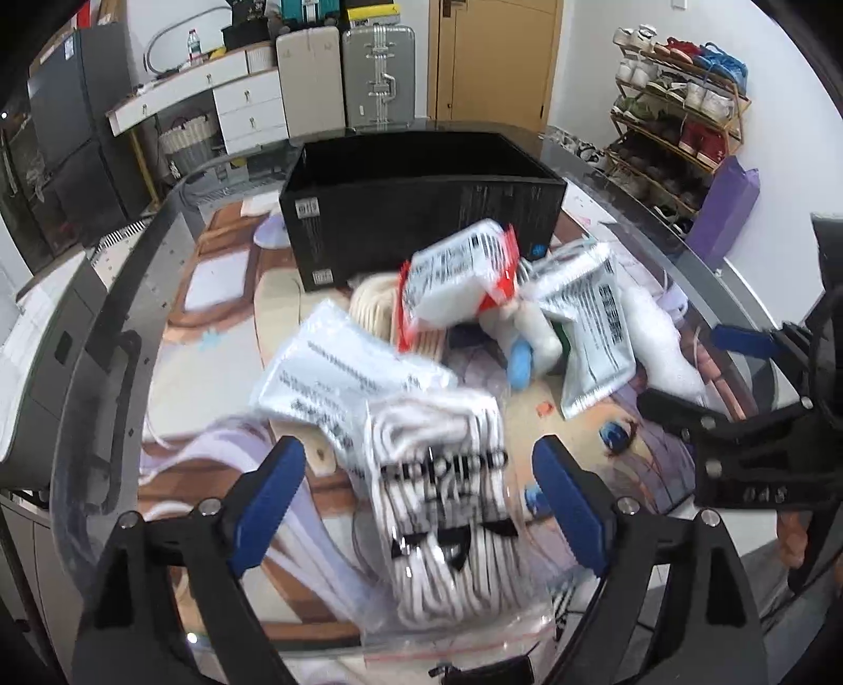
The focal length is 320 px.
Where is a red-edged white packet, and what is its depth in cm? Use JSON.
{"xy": [463, 274], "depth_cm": 13.0}
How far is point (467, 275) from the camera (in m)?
0.129
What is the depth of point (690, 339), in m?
0.195
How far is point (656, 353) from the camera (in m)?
0.161
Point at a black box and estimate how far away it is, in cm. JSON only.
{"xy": [364, 201], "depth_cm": 16.2}
